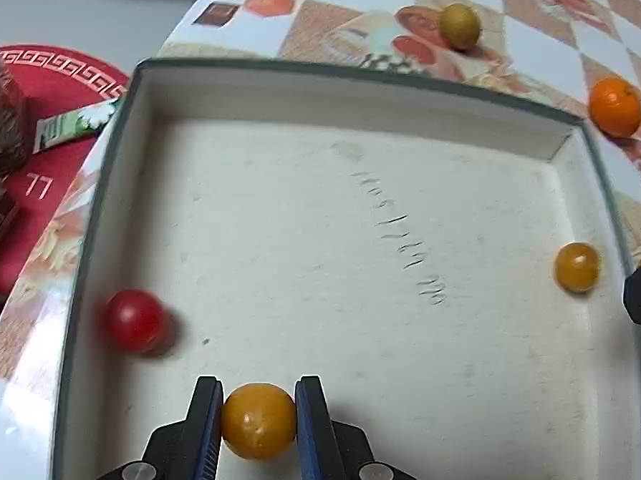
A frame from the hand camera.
width of the red cherry tomato at [133, 315] (cm): 2.2
